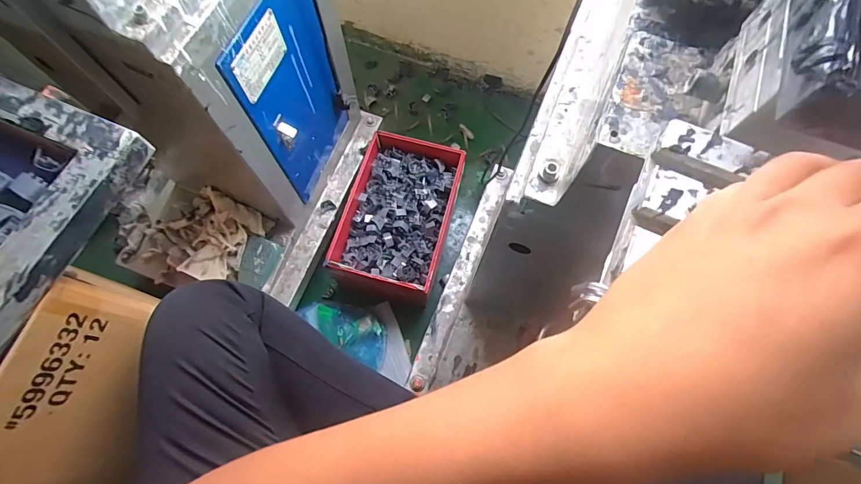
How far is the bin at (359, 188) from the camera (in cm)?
101.3
